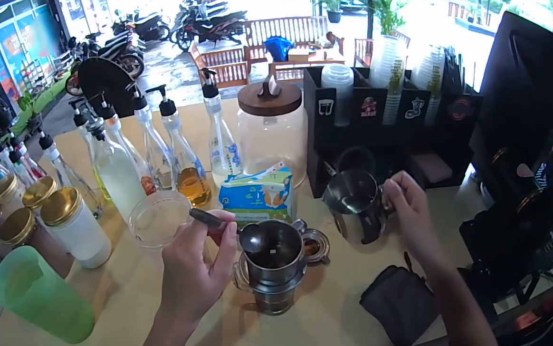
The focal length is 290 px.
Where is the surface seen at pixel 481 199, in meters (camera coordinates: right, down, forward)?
(0.526, 0.044, 0.608)

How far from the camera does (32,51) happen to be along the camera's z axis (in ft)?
17.274

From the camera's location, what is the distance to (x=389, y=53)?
1.680ft

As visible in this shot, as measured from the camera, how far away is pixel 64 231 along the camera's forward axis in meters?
0.449

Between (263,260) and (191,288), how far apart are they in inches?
5.59

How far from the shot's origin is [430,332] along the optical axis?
15.69 inches

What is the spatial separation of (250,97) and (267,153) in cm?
22.1

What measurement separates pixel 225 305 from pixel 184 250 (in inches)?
10.26

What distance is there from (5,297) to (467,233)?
890mm

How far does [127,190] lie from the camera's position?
0.507 m

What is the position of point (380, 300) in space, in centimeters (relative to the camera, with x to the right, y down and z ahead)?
(18.7, 21.2, 45.1)

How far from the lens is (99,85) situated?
1.050 m

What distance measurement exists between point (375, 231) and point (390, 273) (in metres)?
0.129

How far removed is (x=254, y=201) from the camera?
0.546m

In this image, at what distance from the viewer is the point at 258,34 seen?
4.842 meters

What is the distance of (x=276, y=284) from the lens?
37.7cm

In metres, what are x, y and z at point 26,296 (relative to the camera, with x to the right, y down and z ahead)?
(-0.354, 0.166, 0.274)

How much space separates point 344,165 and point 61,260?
678mm
